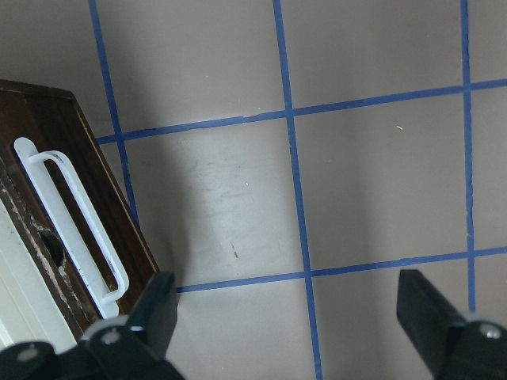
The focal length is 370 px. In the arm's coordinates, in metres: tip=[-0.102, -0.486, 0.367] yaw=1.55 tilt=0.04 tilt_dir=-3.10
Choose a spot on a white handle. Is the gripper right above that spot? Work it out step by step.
White handle: pixel (32, 160)
Where the gripper would land: (274, 172)
Error right in the image ≈ -0.235 m
Error up in the image ≈ 0.035 m
Image right, in the arm's axes = (cos(yaw), sin(yaw)) = (cos(1.55), sin(1.55)) = (0.021, 1.000)
Image up, in the arm's axes = (-sin(yaw), cos(yaw)) = (-1.000, 0.021)
Move = error right × image right + error up × image up = -0.235 × (0.021, 1.000) + 0.035 × (-1.000, 0.021) = (-0.040, -0.234) m
Target = tip + move = (-0.102, -0.486) + (-0.040, -0.234) = (-0.142, -0.720) m
Distance to move = √((-0.040)² + (-0.234)²) = 0.237 m
Lined up (within 0.02 m)? 0.237 ≥ 0.02, so no
